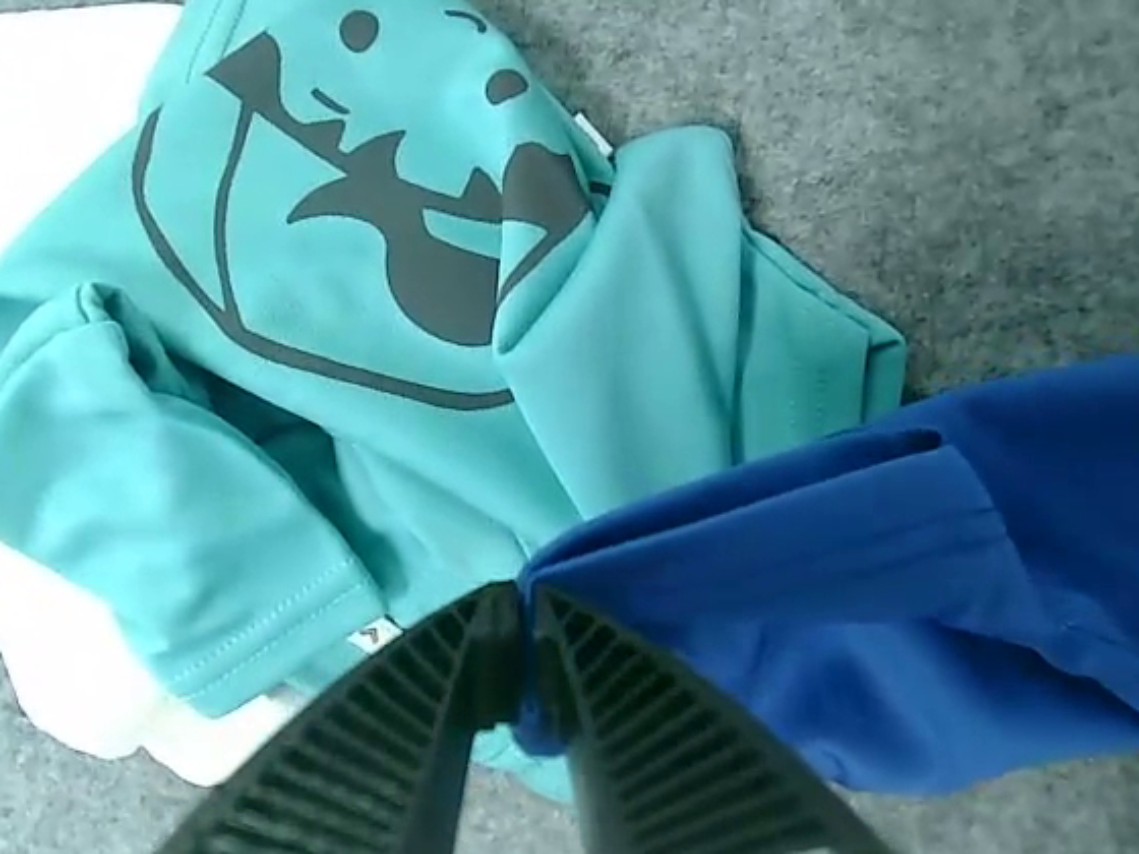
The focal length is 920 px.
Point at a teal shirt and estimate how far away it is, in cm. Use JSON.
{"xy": [350, 332], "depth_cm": 20.5}
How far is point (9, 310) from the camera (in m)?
0.20
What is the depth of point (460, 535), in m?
0.22
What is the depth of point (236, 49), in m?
0.21
